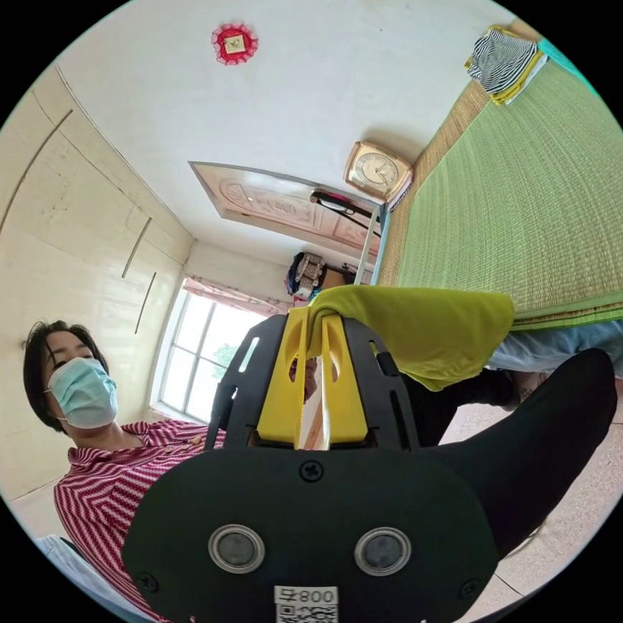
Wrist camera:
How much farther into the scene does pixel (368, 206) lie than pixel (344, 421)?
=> 1.48 m
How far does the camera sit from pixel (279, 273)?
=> 3.12 m
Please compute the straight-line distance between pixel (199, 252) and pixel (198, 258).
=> 0.11 m
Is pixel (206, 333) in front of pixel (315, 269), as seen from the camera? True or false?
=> false
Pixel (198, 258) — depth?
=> 3.10 m
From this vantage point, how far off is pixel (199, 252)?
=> 3.11 m
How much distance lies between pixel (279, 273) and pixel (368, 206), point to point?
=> 1.88 m
